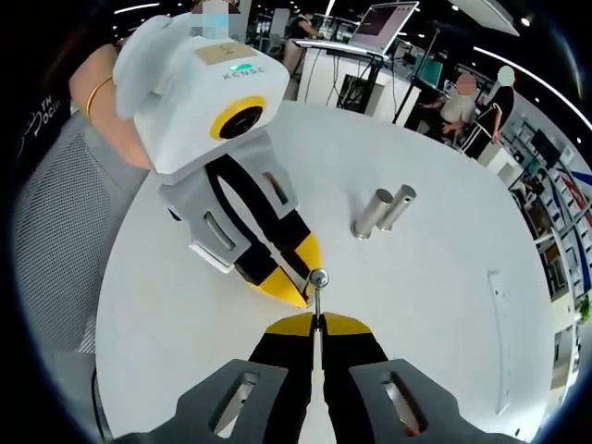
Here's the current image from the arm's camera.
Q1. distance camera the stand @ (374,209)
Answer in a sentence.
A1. Measured from the camera, the stand @ (374,209) is 18.7 centimeters away.

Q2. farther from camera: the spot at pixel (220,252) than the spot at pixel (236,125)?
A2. yes

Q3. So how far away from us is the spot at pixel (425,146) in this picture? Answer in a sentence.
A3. Seen from the camera, the spot at pixel (425,146) lies at a depth of 43.7 centimeters.

